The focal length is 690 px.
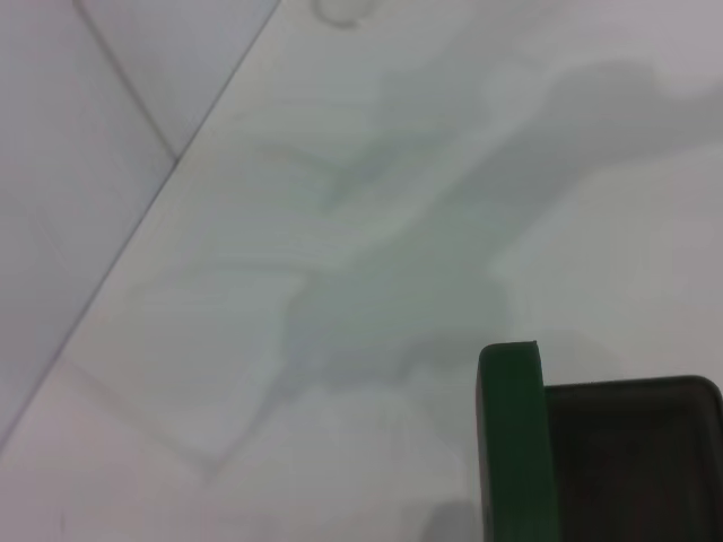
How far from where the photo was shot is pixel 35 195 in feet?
1.35

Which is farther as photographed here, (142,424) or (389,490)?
(142,424)

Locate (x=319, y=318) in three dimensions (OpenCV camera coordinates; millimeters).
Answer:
(-19, 25, 375)

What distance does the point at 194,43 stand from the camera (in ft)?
1.79

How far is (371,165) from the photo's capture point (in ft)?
1.51

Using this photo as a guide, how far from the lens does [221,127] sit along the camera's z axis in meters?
0.54

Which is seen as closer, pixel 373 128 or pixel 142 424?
pixel 142 424

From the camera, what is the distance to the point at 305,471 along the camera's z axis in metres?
0.32

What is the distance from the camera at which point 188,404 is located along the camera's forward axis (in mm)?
364

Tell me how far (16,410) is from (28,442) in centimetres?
2.3

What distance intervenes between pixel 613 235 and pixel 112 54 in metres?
0.34

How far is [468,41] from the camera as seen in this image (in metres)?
0.51

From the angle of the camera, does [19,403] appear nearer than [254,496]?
No

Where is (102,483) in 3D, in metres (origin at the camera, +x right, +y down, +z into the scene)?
(-0.126, 0.106, 0.349)

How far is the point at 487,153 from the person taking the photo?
43.3 centimetres

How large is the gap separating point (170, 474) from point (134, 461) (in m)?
0.02

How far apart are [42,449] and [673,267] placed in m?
0.34

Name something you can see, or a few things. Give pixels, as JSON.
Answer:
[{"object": "case", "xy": [514, 442]}]
